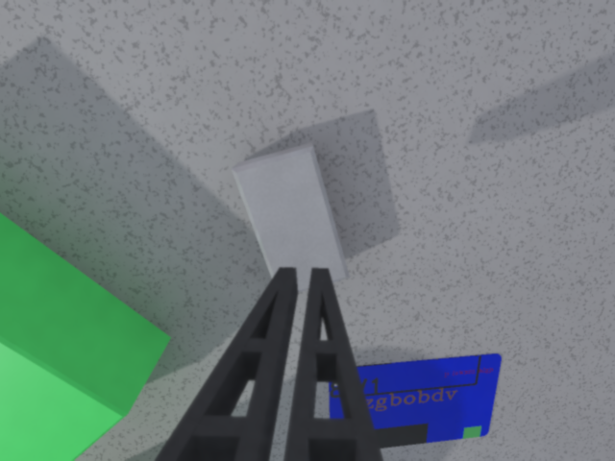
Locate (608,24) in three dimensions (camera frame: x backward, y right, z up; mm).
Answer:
(-114, 110, 75)

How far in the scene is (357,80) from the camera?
12.0 centimetres

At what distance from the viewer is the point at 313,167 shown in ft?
0.37

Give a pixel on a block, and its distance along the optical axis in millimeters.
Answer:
(291, 212), 117 millimeters

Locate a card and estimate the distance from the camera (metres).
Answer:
(428,399), 0.167 metres

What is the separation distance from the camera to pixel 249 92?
0.397ft

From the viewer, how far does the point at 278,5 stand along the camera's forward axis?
11.2 cm

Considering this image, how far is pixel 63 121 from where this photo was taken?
123 mm

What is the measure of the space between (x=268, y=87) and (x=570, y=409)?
0.22 m

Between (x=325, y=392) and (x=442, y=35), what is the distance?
0.16m

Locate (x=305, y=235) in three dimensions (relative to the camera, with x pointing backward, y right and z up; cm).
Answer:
(-12.0, 0.0, -0.2)

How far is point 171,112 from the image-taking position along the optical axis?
0.12 metres

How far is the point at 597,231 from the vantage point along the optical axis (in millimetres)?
141

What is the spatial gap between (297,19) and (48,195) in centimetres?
10.6

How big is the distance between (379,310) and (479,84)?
100 millimetres

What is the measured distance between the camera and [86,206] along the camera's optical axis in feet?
0.44
